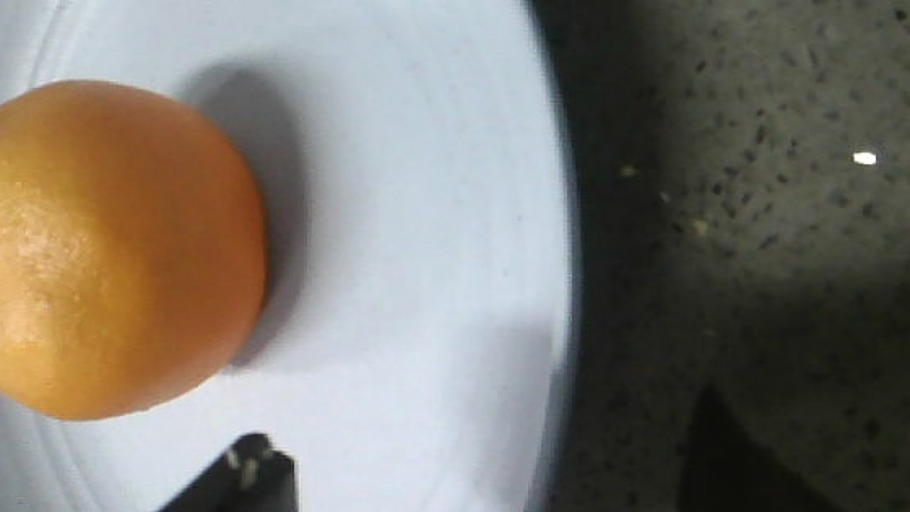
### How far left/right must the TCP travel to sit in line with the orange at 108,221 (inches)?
The lateral shift required before the jaws line up with the orange at 108,221 is 2.8 inches left.

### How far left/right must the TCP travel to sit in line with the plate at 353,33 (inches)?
The lateral shift required before the jaws line up with the plate at 353,33 is 1.1 inches left.

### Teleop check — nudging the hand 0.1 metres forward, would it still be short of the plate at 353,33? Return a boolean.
false

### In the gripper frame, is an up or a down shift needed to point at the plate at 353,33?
In the gripper's frame, pointing straight at the plate at 353,33 requires the gripper to move up.

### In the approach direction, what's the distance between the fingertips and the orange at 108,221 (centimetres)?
Counting only the direction the gripper points, the orange at 108,221 is ahead of the jaw tips by 4.5 centimetres.

